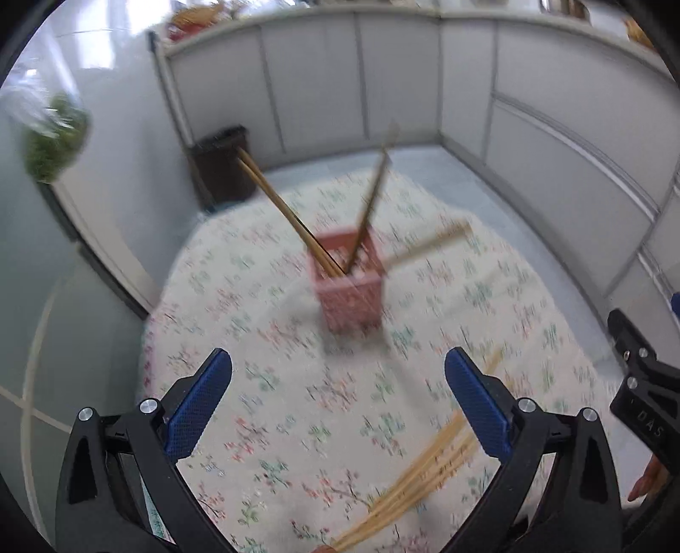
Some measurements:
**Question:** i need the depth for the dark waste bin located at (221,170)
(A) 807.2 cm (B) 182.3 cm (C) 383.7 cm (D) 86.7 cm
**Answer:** (D)

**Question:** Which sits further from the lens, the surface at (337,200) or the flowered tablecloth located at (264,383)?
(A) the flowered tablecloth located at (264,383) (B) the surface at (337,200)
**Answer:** (B)

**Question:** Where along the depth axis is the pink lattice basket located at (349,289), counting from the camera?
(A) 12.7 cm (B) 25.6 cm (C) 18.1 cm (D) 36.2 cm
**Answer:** (B)

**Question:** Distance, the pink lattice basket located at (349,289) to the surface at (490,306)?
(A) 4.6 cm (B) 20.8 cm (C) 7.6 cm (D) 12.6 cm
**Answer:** (B)

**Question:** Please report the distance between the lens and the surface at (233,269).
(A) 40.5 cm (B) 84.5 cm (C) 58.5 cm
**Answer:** (A)

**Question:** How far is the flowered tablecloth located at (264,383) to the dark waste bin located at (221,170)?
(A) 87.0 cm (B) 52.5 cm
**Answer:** (A)

